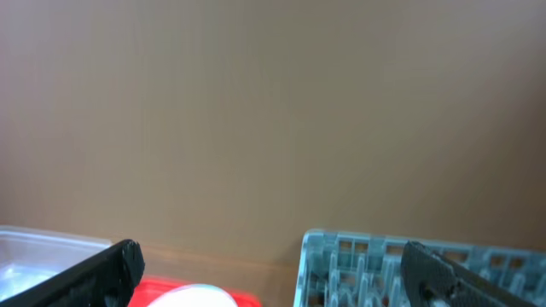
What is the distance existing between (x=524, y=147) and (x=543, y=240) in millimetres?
186

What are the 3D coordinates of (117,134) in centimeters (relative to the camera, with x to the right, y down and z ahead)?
(-34.3, -4.2, 61.8)

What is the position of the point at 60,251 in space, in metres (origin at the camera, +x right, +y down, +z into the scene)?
(-0.447, 0.211, 0.583)

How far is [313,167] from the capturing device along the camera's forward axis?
545 mm

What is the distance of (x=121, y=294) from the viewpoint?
0.274ft

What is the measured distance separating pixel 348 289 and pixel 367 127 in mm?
320

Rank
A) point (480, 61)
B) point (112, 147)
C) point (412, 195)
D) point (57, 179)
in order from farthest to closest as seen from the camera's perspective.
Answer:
point (57, 179)
point (112, 147)
point (412, 195)
point (480, 61)

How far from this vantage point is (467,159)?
1.579 ft

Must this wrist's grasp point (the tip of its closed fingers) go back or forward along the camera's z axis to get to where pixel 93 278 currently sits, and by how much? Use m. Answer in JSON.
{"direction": "back", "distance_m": 0.025}

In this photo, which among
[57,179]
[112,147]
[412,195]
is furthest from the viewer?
[57,179]

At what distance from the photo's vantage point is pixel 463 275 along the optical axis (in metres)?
0.068

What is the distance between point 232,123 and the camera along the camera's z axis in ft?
1.805

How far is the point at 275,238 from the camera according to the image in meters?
0.617

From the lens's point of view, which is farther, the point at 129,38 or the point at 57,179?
the point at 57,179

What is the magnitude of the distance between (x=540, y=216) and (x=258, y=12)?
0.613 metres

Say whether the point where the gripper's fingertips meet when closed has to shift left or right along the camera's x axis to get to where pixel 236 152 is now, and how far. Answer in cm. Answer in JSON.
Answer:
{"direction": "left", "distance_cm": 6.8}

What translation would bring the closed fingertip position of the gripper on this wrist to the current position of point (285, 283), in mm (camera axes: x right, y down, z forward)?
(32, 242, 489)

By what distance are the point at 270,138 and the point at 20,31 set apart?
57.8 centimetres

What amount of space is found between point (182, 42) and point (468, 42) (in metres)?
0.483

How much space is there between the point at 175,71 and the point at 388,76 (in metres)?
0.393

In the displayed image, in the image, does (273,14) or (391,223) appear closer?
(273,14)

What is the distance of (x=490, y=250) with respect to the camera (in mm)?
517

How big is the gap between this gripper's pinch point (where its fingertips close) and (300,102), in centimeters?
43.7

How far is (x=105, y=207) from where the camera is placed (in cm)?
69.7

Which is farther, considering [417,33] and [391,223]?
[391,223]

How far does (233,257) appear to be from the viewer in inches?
25.98
